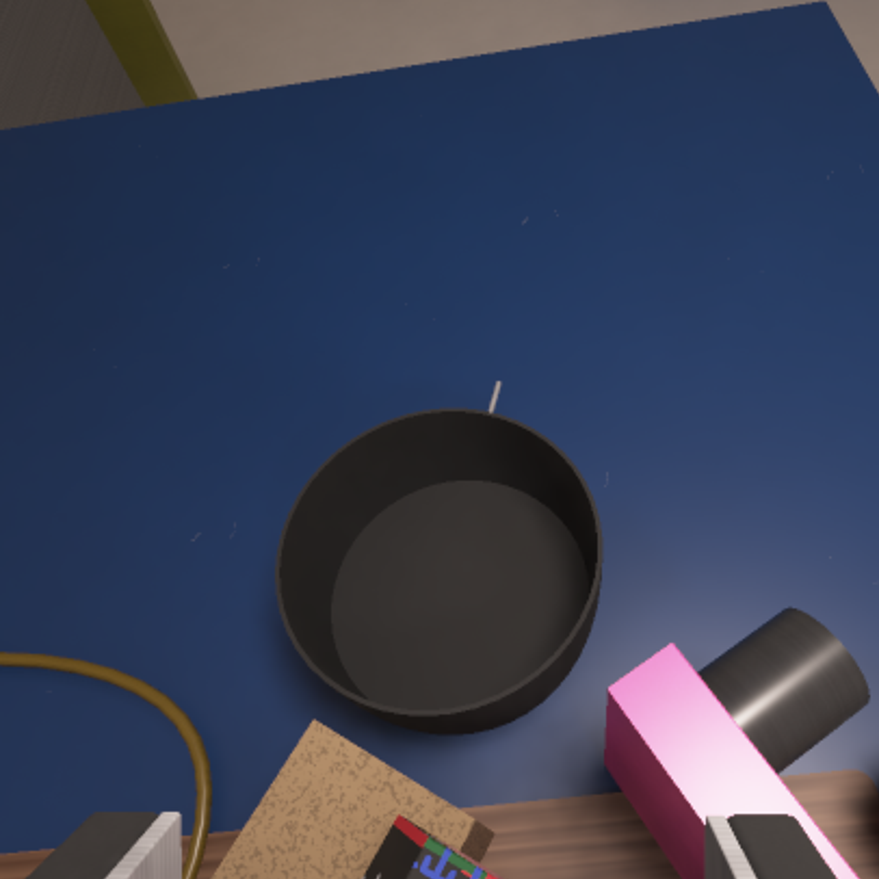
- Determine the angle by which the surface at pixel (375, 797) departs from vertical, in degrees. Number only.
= 90
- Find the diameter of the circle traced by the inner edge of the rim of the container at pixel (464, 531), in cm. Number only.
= 13.2
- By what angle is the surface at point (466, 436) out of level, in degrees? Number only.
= 88
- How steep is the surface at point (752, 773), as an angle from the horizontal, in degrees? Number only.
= 0
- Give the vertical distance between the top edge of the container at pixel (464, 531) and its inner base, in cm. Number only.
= 5.9
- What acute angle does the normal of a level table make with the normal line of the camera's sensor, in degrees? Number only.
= 33
